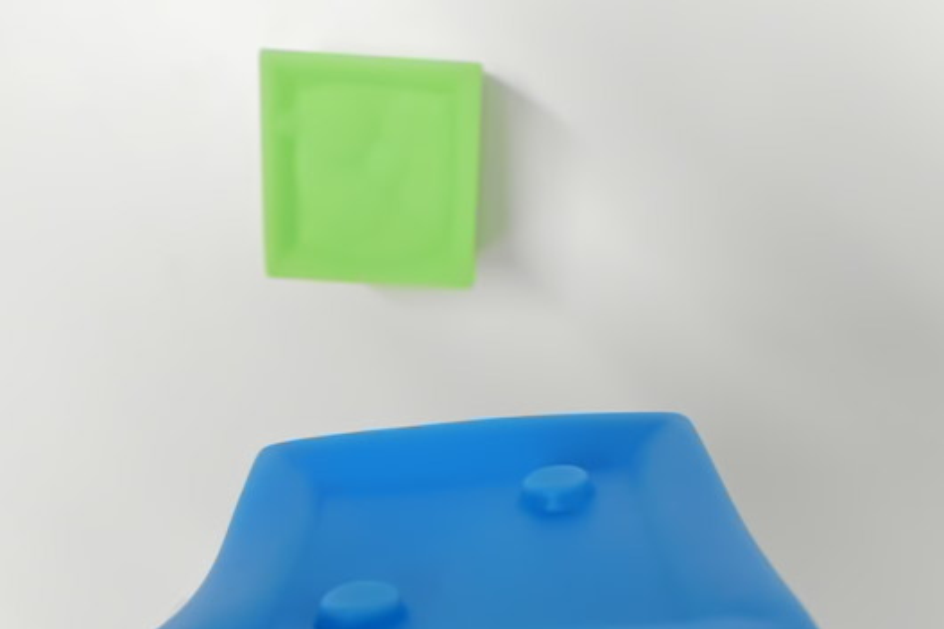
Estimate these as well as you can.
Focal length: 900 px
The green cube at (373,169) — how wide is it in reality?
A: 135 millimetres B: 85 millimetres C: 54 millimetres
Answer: C: 54 millimetres
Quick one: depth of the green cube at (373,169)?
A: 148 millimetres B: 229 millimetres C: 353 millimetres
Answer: B: 229 millimetres
